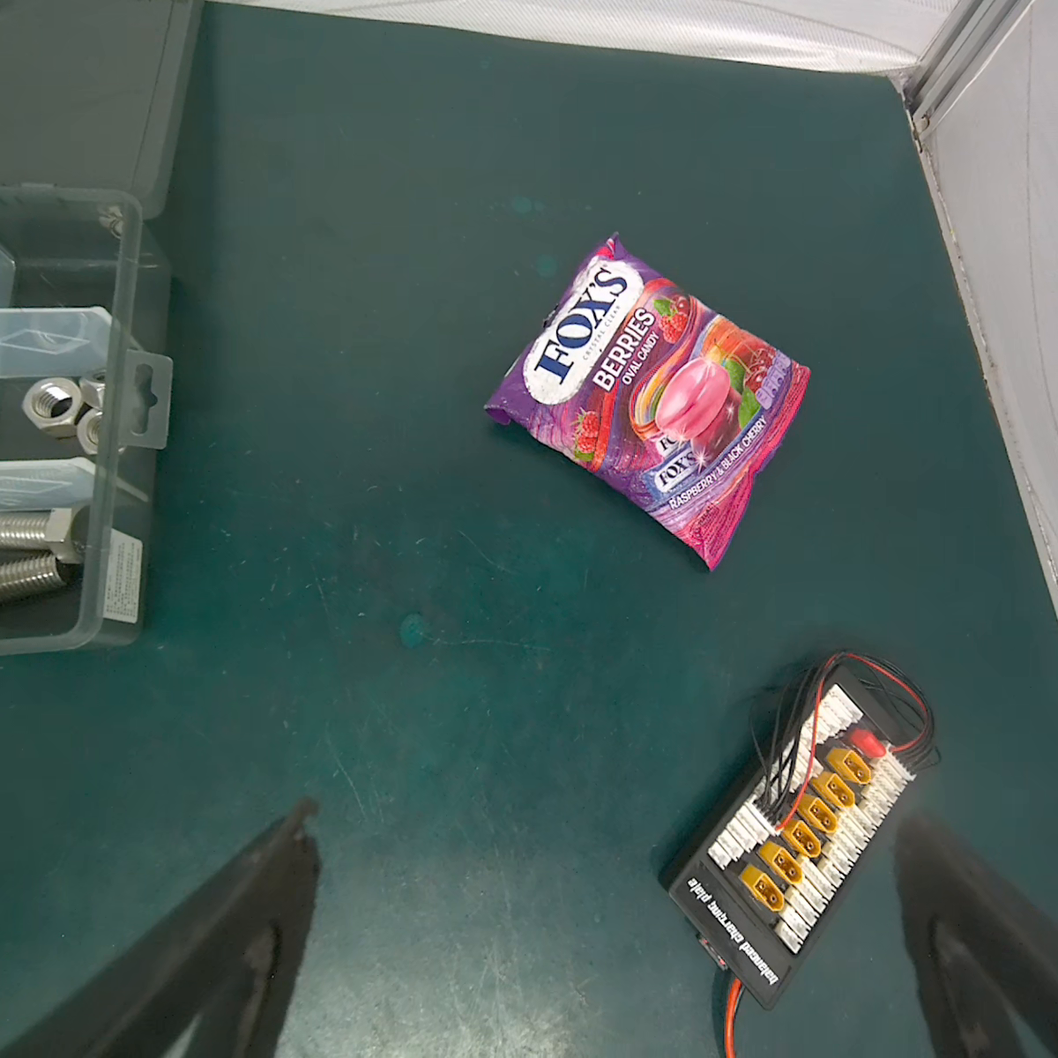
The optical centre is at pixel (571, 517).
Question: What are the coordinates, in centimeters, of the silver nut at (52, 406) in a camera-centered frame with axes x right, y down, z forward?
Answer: [-26.8, -4.7, 28.8]

